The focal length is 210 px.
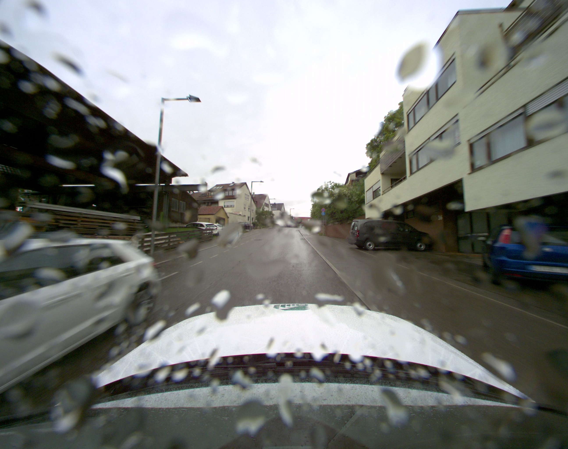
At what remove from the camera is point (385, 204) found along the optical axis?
16051 millimetres

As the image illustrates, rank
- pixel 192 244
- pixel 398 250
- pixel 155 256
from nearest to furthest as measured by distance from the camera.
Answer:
pixel 155 256 → pixel 398 250 → pixel 192 244

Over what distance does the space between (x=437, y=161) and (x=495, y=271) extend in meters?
6.57

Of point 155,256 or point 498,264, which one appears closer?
point 155,256

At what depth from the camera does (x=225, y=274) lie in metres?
6.55

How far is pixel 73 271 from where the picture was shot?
245 centimetres

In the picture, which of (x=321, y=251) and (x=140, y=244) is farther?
(x=321, y=251)

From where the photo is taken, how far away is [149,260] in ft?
12.1

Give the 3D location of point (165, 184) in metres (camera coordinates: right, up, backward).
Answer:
(-11.14, 3.46, -19.36)

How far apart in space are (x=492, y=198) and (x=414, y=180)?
515 cm

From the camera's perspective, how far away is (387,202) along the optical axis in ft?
51.5

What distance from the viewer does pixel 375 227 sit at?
40.5 ft

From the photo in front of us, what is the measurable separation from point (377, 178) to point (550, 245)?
46.8 feet

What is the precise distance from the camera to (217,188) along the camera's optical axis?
169ft

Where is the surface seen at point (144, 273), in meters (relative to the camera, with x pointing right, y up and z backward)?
(-2.35, -0.82, -3.47)

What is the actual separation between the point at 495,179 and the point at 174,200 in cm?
2486

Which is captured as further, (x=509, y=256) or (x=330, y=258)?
(x=330, y=258)

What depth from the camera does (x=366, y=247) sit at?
12350 mm

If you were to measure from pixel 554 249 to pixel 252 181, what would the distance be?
109 ft

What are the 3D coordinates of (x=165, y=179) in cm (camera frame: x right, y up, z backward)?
(-1117, 396, -1943)

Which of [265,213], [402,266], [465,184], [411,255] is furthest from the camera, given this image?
[265,213]

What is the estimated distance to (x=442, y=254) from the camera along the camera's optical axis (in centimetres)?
979

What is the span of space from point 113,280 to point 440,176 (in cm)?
1180
